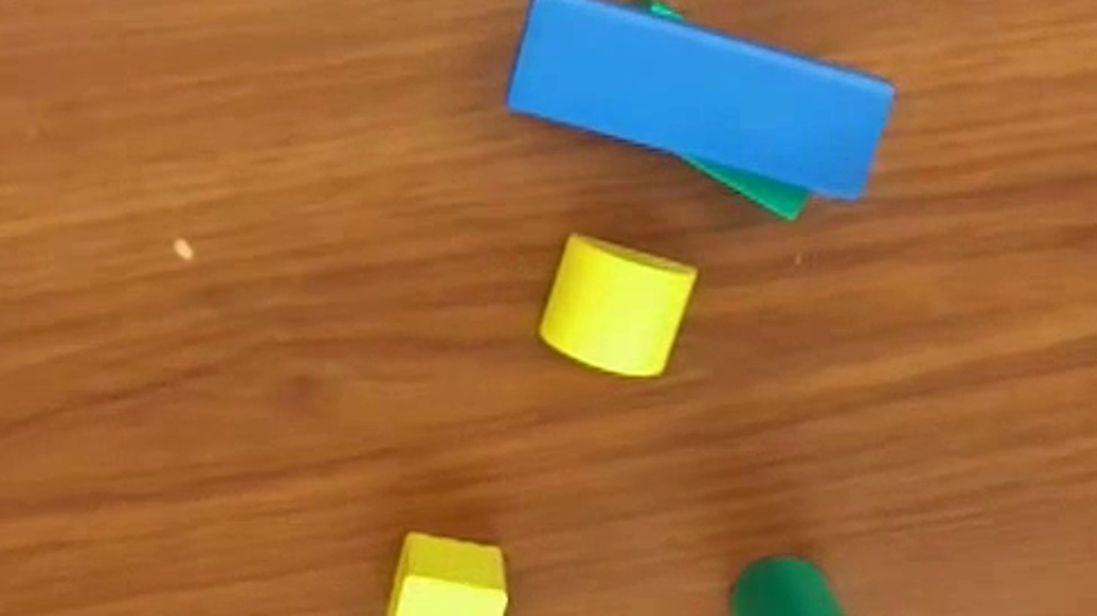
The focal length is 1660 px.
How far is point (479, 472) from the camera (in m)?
0.470
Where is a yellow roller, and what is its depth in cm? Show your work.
Pixel: (615, 289)
Edges: (551, 286), (677, 328)
Span in the image = √((677 - 551)² + (328 - 286)²) = 133 px
Real span ≈ 3.5 cm
Distance from the camera = focal length · real span / span in the image = 1660 · 3.5 / 133 = 43.7 cm
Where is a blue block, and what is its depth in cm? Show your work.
Pixel: (624, 75)
Edges: (522, 45), (877, 142)
Span in the image = √((877 - 522)² + (142 - 45)²) = 368 px
Real span ≈ 8.5 cm
Distance from the camera = focal length · real span / span in the image = 1660 · 8.5 / 368 = 38.3 cm
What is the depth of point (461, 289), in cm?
45.0
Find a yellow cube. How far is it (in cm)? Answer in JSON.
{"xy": [454, 578], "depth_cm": 44.4}
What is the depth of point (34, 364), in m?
0.454
